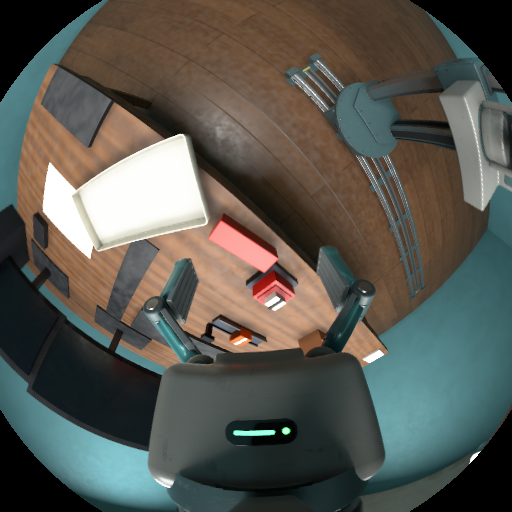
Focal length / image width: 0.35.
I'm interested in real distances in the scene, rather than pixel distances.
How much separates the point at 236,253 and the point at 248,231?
0.06m

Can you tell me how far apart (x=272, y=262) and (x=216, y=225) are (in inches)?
5.72

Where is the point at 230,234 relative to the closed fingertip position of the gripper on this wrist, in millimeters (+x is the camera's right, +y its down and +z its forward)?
(-51, -50, 218)

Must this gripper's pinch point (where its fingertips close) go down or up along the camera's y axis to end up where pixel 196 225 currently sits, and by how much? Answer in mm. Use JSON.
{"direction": "up", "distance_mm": 67}

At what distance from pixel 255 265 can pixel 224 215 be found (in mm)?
129

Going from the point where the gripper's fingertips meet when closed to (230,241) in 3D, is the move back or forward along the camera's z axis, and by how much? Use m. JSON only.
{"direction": "forward", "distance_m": 0.227}

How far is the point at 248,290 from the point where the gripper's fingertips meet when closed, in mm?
379

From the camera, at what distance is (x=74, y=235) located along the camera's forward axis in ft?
1.19

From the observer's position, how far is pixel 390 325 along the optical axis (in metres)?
2.17

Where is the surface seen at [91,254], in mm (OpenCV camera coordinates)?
(-535, -5, 412)

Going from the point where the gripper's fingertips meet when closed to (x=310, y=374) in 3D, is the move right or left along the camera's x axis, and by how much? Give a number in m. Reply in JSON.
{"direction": "right", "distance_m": 0.016}

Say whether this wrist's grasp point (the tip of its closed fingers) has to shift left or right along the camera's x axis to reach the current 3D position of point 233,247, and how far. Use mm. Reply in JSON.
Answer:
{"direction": "left", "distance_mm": 47}

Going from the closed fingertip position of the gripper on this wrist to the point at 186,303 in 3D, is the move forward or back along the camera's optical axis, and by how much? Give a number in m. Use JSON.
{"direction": "back", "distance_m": 0.024}

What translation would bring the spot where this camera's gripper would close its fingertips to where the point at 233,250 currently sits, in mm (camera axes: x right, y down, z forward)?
(-47, -18, 239)

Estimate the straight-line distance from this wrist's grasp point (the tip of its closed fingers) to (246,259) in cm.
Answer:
25.4

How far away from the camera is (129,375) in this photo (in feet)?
1.65

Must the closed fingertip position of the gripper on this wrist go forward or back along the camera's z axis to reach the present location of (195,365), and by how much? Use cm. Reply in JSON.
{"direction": "back", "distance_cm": 8.5}

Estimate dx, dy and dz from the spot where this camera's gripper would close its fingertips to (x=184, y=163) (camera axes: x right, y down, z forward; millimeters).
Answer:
(-136, -183, 157)

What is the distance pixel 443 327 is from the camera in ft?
4.79

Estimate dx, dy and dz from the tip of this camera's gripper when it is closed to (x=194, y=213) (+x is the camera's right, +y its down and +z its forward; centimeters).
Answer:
(-12.9, -9.6, 21.8)
